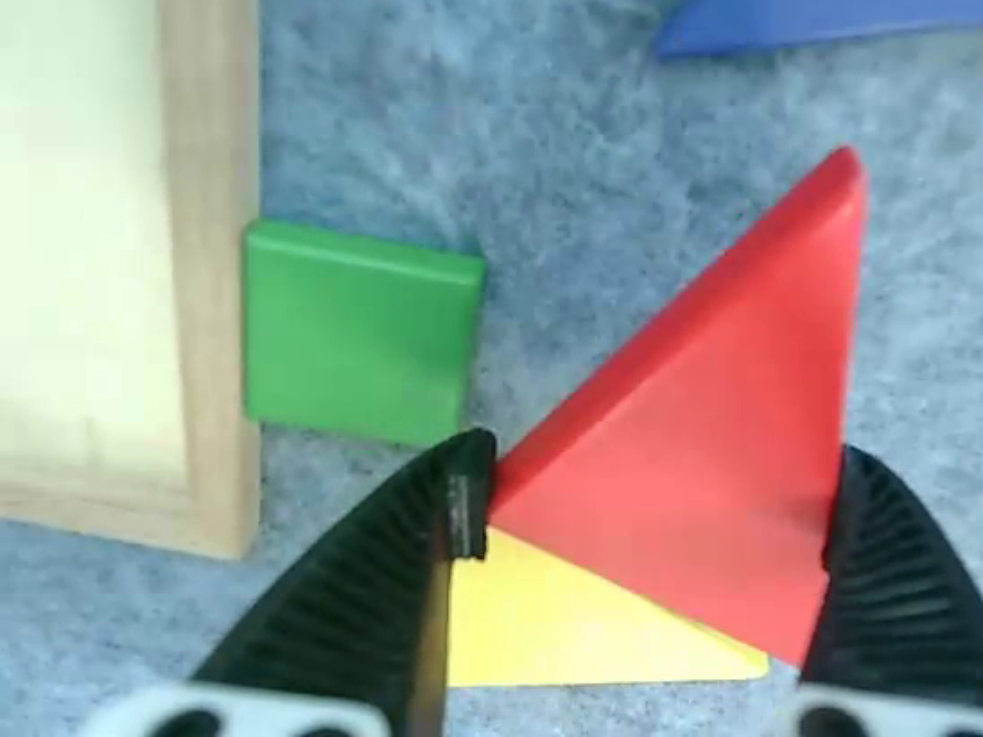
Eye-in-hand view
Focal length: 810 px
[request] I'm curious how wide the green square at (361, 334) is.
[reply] 1.4 in
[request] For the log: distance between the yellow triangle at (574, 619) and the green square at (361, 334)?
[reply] 2.8 in
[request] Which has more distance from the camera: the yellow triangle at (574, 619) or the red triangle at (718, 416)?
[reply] the yellow triangle
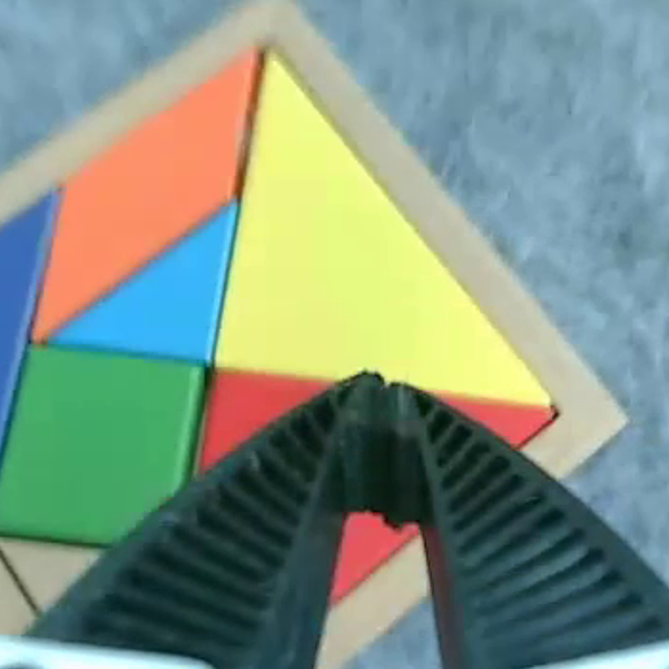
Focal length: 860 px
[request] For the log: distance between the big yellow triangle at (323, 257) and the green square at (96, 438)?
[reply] 2.2 in
